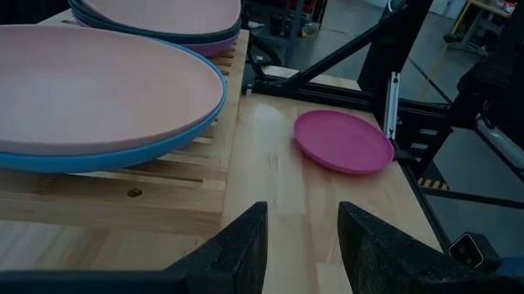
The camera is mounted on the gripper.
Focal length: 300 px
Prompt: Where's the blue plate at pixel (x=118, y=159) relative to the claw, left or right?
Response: Left.

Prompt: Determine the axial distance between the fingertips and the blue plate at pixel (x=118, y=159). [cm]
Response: 5.1 cm.

